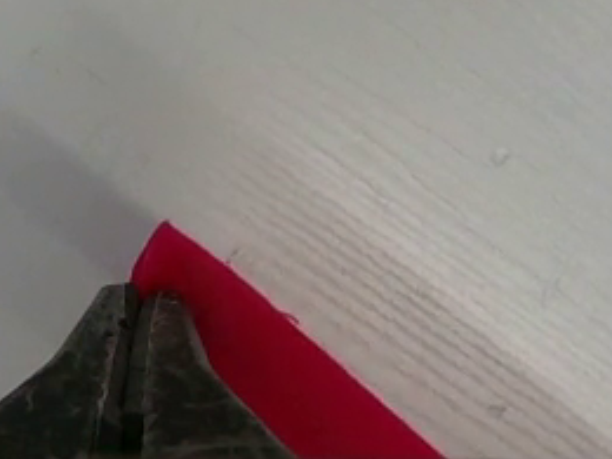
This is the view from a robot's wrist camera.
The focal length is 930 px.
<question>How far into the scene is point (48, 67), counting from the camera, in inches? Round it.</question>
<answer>Roughly 8 in.</answer>
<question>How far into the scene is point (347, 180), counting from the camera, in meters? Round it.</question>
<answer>The depth is 0.22 m.</answer>
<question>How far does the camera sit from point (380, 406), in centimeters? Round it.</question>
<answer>I'd estimate 23 cm.</answer>
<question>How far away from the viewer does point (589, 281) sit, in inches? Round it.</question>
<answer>9 in.</answer>
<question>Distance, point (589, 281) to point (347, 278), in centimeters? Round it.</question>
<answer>About 6 cm, straight-line.</answer>
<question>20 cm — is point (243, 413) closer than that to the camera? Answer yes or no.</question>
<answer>Yes</answer>
